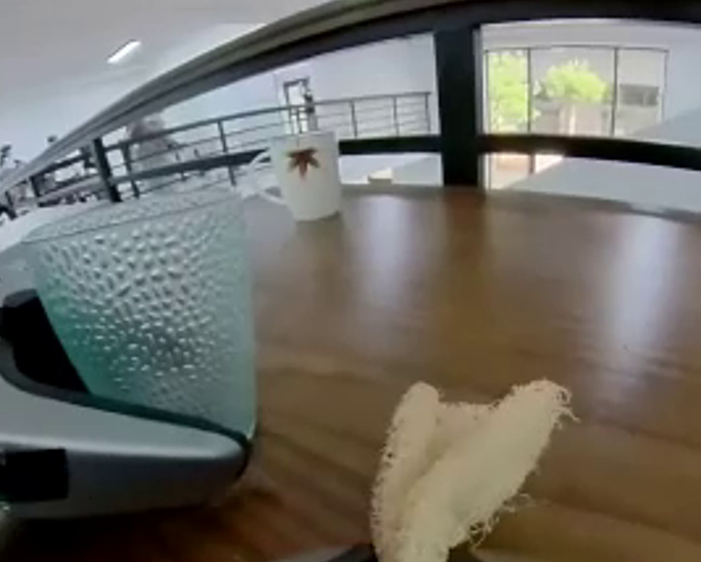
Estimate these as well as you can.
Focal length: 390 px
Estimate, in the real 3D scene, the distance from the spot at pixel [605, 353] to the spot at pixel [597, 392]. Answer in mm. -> around 32 mm
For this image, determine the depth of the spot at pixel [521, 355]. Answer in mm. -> around 176 mm
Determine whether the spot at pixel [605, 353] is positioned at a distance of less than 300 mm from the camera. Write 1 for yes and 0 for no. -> 1
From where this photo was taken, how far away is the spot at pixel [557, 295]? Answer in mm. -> around 224 mm
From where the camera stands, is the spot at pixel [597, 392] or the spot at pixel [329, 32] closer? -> the spot at pixel [597, 392]
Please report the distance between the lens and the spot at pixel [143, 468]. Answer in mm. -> around 100 mm
